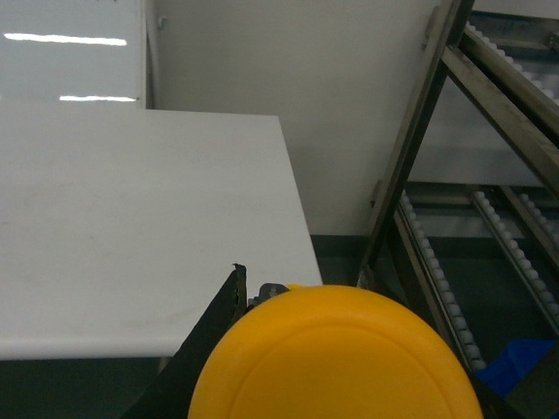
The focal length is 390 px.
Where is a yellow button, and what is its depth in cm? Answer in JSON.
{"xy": [336, 362], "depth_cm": 6.0}
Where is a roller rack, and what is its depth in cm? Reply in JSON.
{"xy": [506, 112], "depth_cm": 68.9}
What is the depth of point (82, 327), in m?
0.36
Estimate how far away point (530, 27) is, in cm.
106.0
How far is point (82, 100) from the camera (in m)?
0.73
